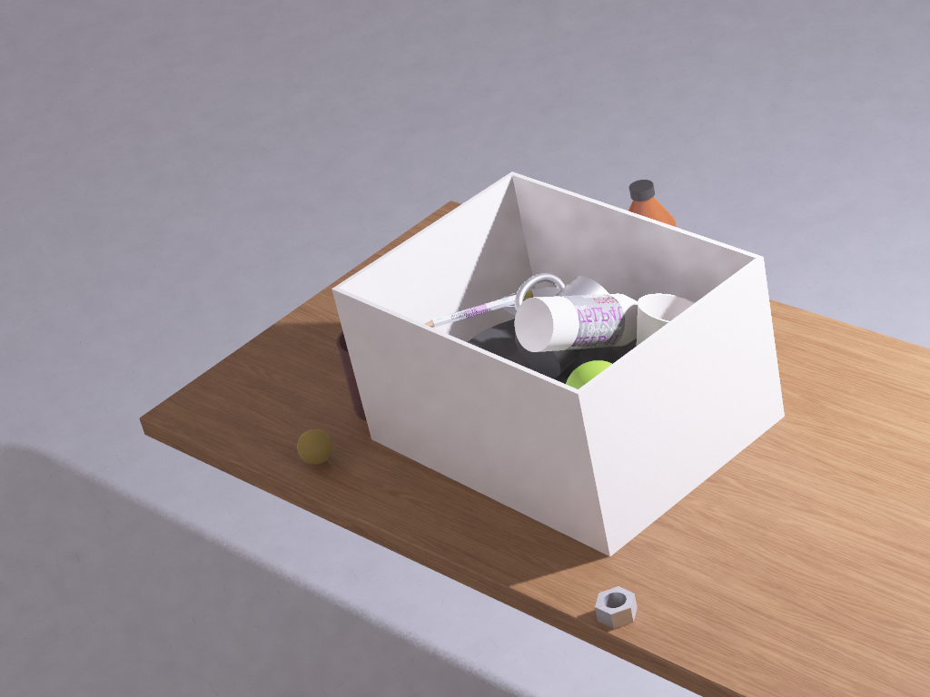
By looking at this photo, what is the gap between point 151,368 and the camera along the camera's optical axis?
13.312 feet

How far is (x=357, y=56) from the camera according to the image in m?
5.027

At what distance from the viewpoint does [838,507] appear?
7.654 ft

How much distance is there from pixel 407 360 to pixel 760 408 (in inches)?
16.05

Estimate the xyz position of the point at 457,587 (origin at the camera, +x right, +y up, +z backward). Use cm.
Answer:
(-1.2, -37.4, -334.9)

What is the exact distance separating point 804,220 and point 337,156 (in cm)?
109.6

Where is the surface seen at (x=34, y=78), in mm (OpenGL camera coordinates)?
(-1061, 665, -5276)

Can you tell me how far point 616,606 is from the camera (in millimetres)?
2266

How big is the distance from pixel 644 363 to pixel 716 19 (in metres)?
2.689

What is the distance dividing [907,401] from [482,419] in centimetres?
49.7

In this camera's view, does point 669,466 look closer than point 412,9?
Yes

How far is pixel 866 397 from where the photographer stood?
2.489 meters

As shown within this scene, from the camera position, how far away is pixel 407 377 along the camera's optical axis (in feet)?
8.082

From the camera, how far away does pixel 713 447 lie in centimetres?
241.0

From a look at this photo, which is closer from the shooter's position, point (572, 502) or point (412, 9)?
point (572, 502)

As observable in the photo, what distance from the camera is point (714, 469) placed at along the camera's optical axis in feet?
7.951

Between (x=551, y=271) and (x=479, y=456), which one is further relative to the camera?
(x=551, y=271)

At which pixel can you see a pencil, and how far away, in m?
(476,310), 2.566 m

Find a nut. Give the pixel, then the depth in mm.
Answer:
[612,602], 2262 mm
